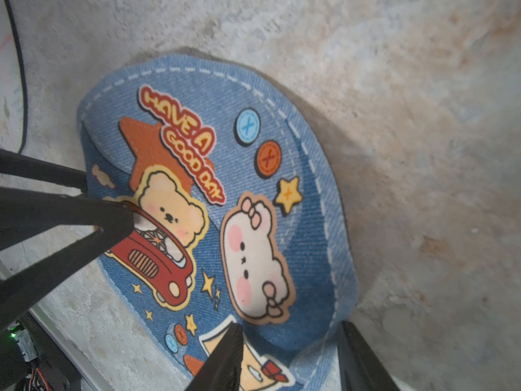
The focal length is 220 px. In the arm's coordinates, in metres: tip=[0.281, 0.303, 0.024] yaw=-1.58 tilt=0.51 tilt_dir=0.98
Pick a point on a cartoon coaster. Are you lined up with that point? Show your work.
Cartoon coaster: at (203, 150)
Where the gripper would land: (295, 325)
Offset right in the image ~ -0.046 m
Offset up in the image ~ 0.072 m
Image right, in the arm's axes = (cos(yaw), sin(yaw)) = (cos(-1.58), sin(-1.58)) = (-0.009, -1.000)
Image up, in the arm's axes = (-sin(yaw), cos(yaw)) = (1.000, -0.009)
Move = offset right * image right + offset up * image up = -0.046 * (-0.009, -1.000) + 0.072 * (1.000, -0.009) = (0.072, 0.045) m
Target = tip + move = (0.281, 0.303) + (0.072, 0.045) = (0.353, 0.348) m
Length of the move = sqrt(0.072**2 + 0.045**2) = 0.085 m
Lined up (within 0.02 m)? 0.085 >= 0.02, so no
